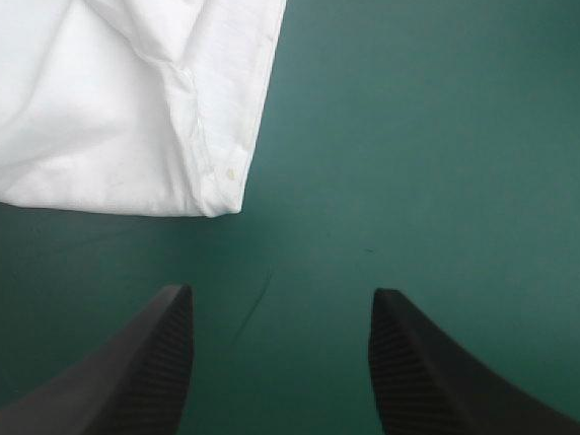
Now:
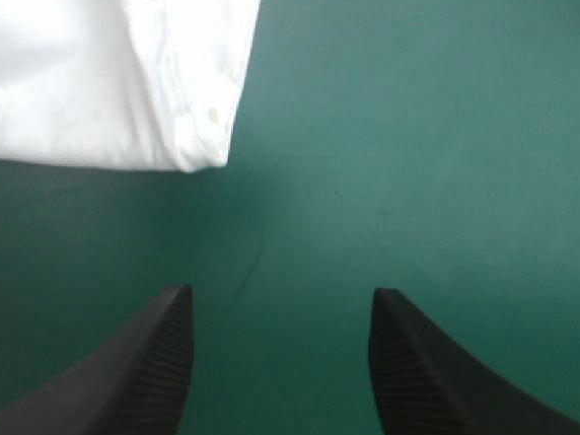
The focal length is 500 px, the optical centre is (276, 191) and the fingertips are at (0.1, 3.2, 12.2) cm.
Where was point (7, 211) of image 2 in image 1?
[68, 250]
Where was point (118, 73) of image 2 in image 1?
[159, 144]
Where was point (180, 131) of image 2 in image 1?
[205, 186]
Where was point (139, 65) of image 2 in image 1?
[176, 138]
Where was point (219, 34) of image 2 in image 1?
[235, 115]
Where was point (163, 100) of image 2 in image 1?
[193, 164]
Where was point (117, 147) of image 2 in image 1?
[156, 199]
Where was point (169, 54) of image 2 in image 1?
[199, 130]
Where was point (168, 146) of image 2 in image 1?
[196, 197]
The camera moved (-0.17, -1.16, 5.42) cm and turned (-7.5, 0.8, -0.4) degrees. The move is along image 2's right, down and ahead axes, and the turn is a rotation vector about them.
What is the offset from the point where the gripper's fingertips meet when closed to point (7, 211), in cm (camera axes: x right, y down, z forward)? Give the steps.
Match in image 1: (68, 250)
Lens distortion: small
Without the rotation = (68, 250) rotated by (7.5, -0.8, 0.4) degrees = (61, 183)
Shift in x = 61 - 7 = 54 px
Pixels from centre = 61 - 276 = -215 px
Depth = (focal length * move right - pixels from centre * move ahead) / shift = (500 * (-0.17) - (-215) * 5.42) / 54 = (-85 - (-1165.3)) / 54 = 1080.3 / 54 = 20.0 cm
Right of the camera ≈ -10.6 cm
Down from the camera ≈ 0.8 cm
Offset = (right, down, depth) - fingertips = (-10.6, 0.8, 20.0) - (0.1, 3.2, 12.2) = (-10.7, -2.4, 7.8) cm
Between the fingers? no
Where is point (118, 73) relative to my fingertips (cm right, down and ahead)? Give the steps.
Match in image 1: (159, 144)
Lens distortion: small
Without the rotation = (159, 144) rotated by (7.5, -0.8, 0.4) degrees = (150, 76)
Shift in x = 150 - 118 = 32 px
Pixels from centre = 150 - 276 = -126 px
Depth = (focal length * move right - pixels from centre * move ahead) / shift = (500 * (-0.17) - (-126) * 5.42) / 32 = (-85 - (-682.92)) / 32 = 597.92 / 32 = 18.7 cm
Right of the camera = (x - centre x) * depth / focal length = (118 - 276) * 18.7 / 500 = -5.9 cm
Down from the camera = (y - centre y) * depth / focal length = (73 - 191) * 18.7 / 500 = -4.4 cm
Offset = (right, down, depth) - fingertips = (-5.9, -4.4, 18.7) - (0.1, 3.2, 12.2) = (-6.0, -7.6, 6.5) cm
Between the fingers? no
